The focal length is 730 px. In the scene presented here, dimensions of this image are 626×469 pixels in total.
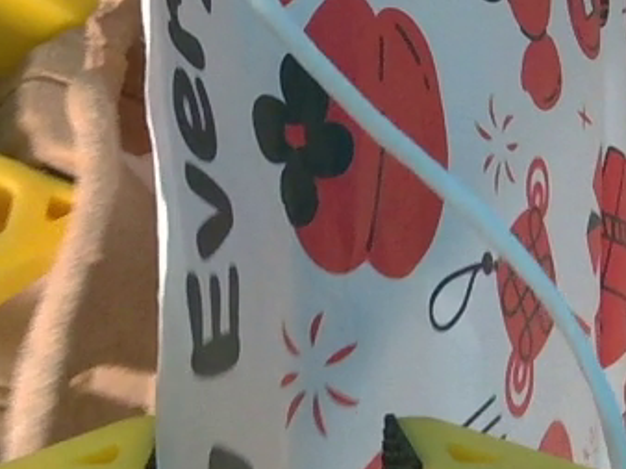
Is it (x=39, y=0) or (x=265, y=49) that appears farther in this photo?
(x=39, y=0)

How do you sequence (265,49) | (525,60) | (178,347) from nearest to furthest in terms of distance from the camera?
(178,347)
(265,49)
(525,60)

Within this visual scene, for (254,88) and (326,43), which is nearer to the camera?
(254,88)

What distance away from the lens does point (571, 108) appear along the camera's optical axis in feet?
0.717

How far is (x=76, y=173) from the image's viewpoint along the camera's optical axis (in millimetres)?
132

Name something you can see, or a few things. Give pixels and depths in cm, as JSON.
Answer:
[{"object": "printed wall", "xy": [415, 101], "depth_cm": 14.9}]

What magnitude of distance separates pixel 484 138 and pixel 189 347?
110mm

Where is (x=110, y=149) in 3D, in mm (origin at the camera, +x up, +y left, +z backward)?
(15, 37, -128)

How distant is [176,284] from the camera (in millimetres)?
83

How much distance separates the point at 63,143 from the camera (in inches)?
5.14

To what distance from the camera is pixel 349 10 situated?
131 millimetres

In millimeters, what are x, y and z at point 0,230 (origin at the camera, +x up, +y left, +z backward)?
(1, 58, -131)

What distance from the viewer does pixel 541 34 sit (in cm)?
20.0

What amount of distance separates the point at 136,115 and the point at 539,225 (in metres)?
0.116

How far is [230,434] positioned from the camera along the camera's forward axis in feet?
0.306

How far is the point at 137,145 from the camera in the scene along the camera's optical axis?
13.3 centimetres

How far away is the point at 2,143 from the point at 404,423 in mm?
93

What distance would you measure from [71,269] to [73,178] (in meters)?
0.020
